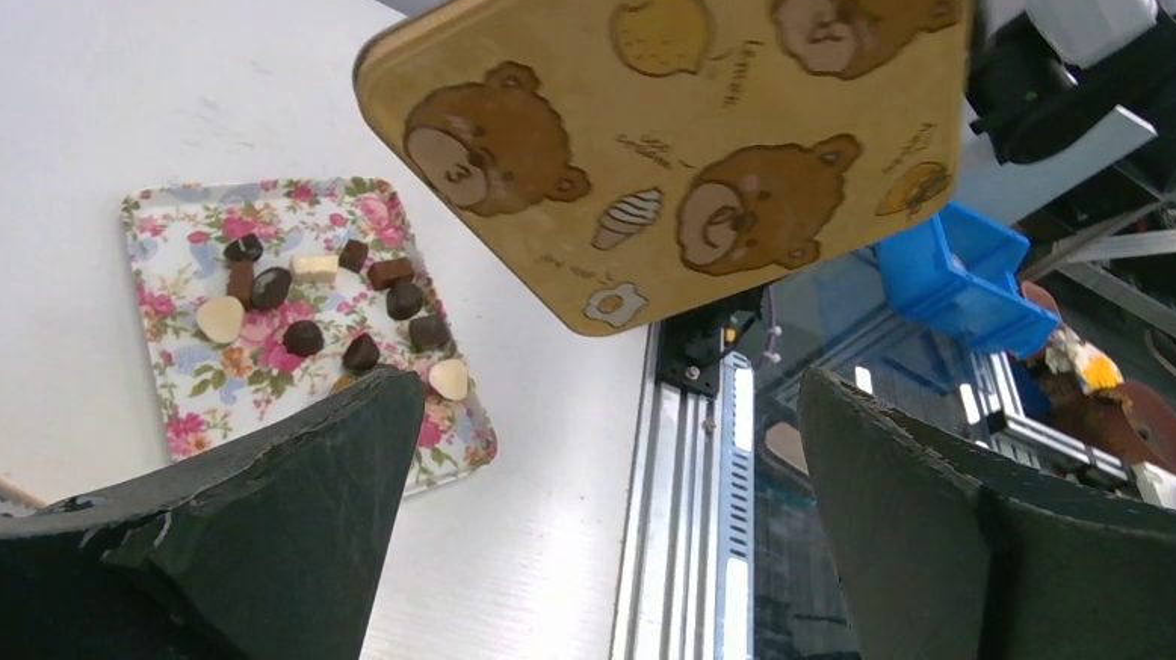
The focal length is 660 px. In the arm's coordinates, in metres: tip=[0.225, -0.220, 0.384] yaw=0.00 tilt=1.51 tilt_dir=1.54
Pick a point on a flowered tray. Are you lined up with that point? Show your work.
Flowered tray: pixel (236, 387)
Where the gripper would land if lowered vertically: (373, 632)
Error right in the image ≈ -0.126 m
Error up in the image ≈ 0.151 m
Image right, in the arm's axes = (cos(yaw), sin(yaw)) = (cos(0.00), sin(0.00)) = (1.000, 0.000)
Image up, in the arm's axes = (-sin(yaw), cos(yaw)) = (0.000, 1.000)
Move = error right × image right + error up × image up = -0.126 × (1.000, 0.000) + 0.151 × (0.000, 1.000) = (-0.126, 0.151) m
Goal = tip + move = (0.225, -0.220) + (-0.126, 0.151) = (0.099, -0.069) m
Length of the move = √((-0.126)² + 0.151²) = 0.197 m
Lined up (within 0.02 m)? 0.197 ≥ 0.02, so no
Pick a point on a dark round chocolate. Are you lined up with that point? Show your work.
Dark round chocolate: pixel (404, 296)
Where the gripper would land if lowered vertically: (373, 632)
Error right in the image ≈ -0.028 m, after correcting for the viewing angle (in raw pixels, the point is right of the landing spot)
Error up in the image ≈ 0.256 m
Image right, in the arm's axes = (cos(yaw), sin(yaw)) = (cos(0.00), sin(0.00)) = (1.000, 0.000)
Image up, in the arm's axes = (-sin(yaw), cos(yaw)) = (0.000, 1.000)
Move = error right × image right + error up × image up = -0.028 × (1.000, 0.000) + 0.256 × (0.000, 1.000) = (-0.028, 0.256) m
Goal = tip + move = (0.225, -0.220) + (-0.028, 0.256) = (0.197, 0.036) m
Length of the move = √((-0.028)² + 0.256²) = 0.258 m
Lined up (within 0.02 m)? 0.258 ≥ 0.02, so no
